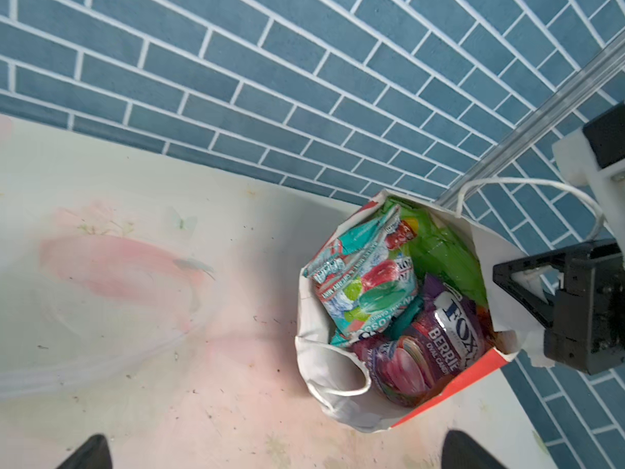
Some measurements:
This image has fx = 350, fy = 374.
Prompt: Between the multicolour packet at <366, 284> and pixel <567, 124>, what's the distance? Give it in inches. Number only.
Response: 24.7

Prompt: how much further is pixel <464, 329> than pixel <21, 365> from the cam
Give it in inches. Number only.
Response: 3.1

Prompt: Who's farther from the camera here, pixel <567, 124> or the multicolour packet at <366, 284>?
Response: pixel <567, 124>

